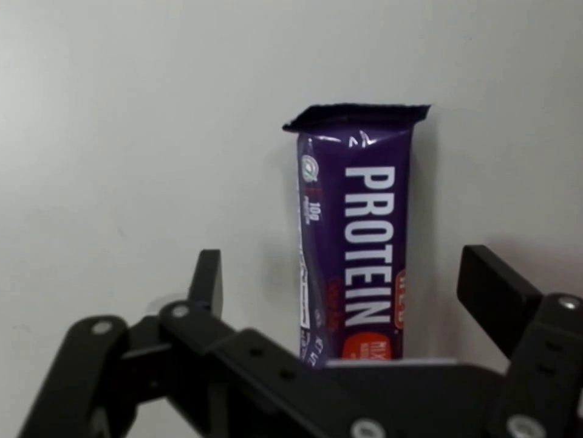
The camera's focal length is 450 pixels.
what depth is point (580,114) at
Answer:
approximately 0.163 meters
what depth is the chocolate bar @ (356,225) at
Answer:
approximately 0.151 meters
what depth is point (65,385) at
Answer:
approximately 0.087 meters
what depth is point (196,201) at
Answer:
approximately 0.168 meters
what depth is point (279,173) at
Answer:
approximately 0.166 meters
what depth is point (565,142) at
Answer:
approximately 0.165 meters
